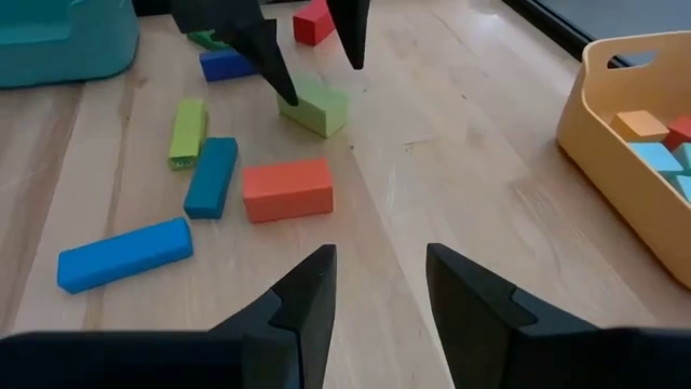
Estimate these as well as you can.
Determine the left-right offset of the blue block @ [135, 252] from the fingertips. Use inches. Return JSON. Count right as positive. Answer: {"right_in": -5.7}
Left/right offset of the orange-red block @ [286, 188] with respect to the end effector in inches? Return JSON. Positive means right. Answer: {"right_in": -2.0}
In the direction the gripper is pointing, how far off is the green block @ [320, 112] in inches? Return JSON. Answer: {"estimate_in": 8.1}
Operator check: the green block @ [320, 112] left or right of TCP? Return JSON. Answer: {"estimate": "left"}
